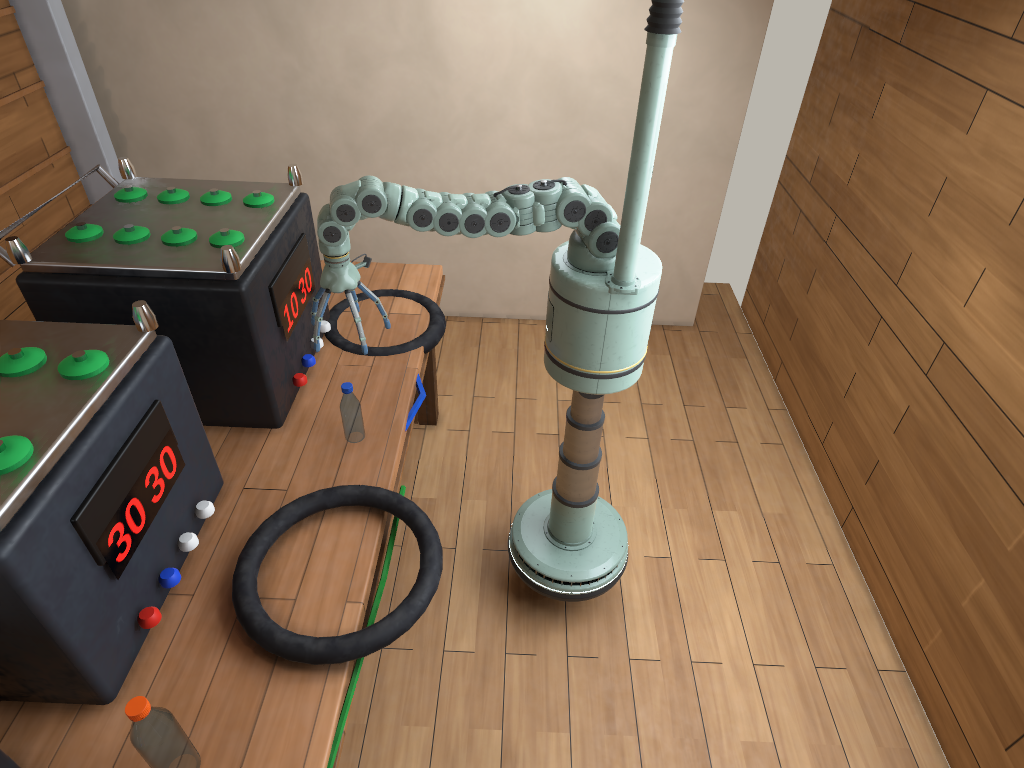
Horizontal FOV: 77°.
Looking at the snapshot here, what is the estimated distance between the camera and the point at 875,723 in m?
2.142

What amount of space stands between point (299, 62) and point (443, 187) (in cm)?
88.8

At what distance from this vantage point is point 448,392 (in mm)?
3399

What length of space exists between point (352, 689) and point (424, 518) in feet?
1.399

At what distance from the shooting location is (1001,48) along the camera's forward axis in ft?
6.400

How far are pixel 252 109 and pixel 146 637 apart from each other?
267.8 cm

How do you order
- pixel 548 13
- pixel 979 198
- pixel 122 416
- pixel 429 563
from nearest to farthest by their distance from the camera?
pixel 122 416
pixel 429 563
pixel 979 198
pixel 548 13

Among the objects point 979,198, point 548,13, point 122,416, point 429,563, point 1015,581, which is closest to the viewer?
point 122,416

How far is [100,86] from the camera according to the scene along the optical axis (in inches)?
124.95

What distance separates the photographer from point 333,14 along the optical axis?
294.5 cm

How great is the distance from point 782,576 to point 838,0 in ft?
8.603

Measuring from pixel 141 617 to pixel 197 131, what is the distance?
2746 mm

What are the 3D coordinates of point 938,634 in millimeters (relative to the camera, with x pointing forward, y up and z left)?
(2122, -824, -1403)

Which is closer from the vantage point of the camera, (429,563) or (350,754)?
(429,563)

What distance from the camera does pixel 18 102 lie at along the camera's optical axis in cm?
285.0

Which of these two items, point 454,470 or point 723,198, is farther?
point 723,198

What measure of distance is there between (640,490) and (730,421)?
2.352 ft

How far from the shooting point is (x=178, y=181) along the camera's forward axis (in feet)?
6.788

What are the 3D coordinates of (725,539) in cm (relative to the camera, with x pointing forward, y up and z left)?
(271.0, -65.3, -89.7)

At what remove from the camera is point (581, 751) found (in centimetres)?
204.7

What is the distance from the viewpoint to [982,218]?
6.564ft

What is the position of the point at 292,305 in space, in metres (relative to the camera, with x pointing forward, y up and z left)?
(1.975, 0.240, 0.672)
